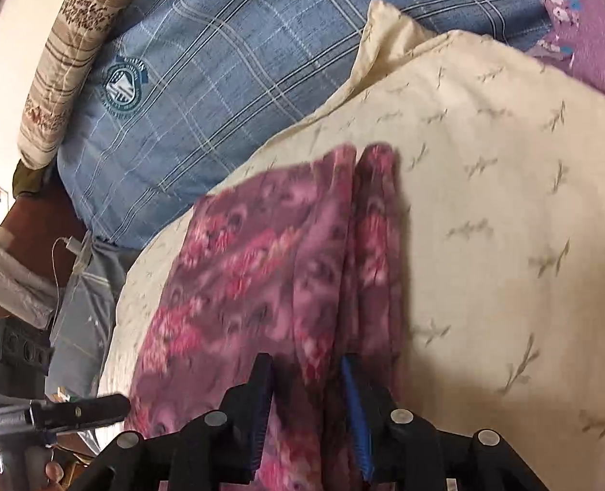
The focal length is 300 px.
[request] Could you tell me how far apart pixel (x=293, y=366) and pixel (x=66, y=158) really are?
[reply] Roughly 0.869 m
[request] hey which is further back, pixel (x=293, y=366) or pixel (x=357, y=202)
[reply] Pixel (x=357, y=202)
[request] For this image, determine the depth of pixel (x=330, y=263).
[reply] Roughly 0.146 m
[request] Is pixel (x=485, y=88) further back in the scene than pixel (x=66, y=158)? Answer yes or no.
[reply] No
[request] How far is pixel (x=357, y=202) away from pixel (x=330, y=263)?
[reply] Roughly 0.055 m
